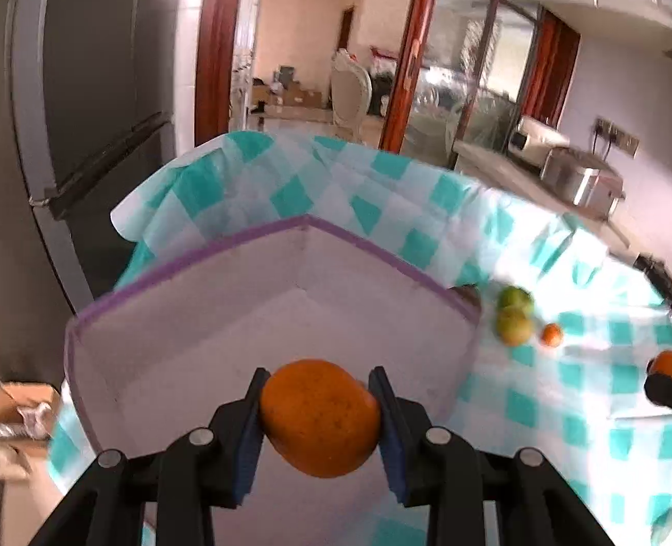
Measured from the camera, the shiny metal appliance seen at x=580, y=181 is 80cm away.
The white counter seen at x=519, y=171 lies at roughly 107cm from the camera.
From the camera's viewpoint, the closer of the dark grey refrigerator seen at x=81, y=114 and the pale chair seen at x=349, y=91 is the dark grey refrigerator.
The range from the camera to the point at x=248, y=423 is 8cm.
The photo places the point at x=300, y=168 at a depth of 43cm.
From the viewpoint of this photo, the point at x=71, y=140 is 36cm away.
The z-distance from the camera to the point at x=342, y=201 is 49cm.
